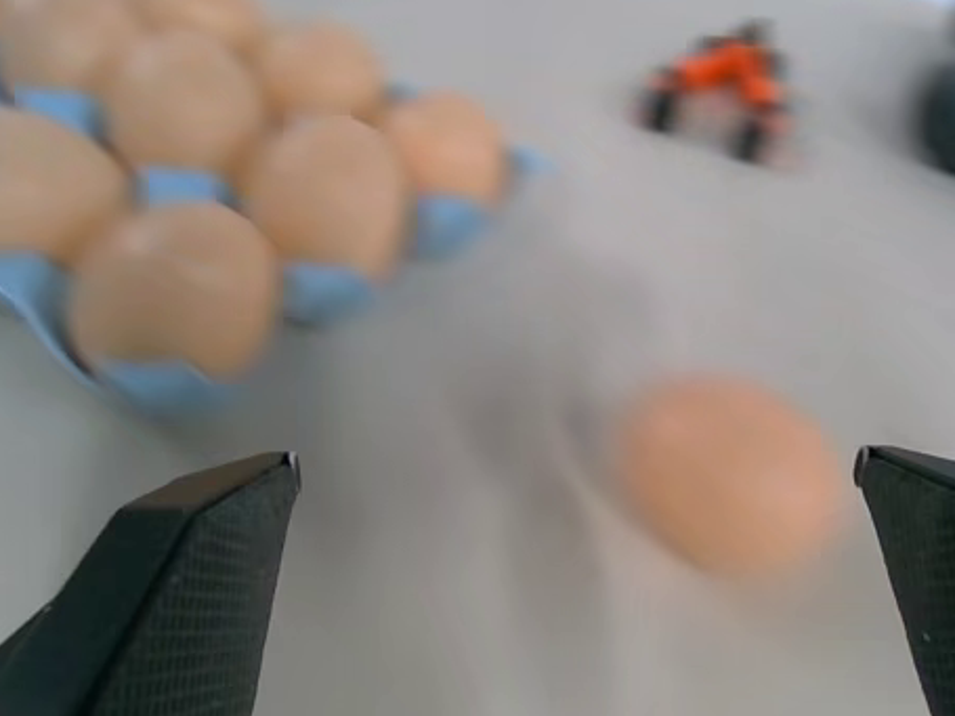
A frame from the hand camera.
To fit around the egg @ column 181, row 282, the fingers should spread 1.7 inches.
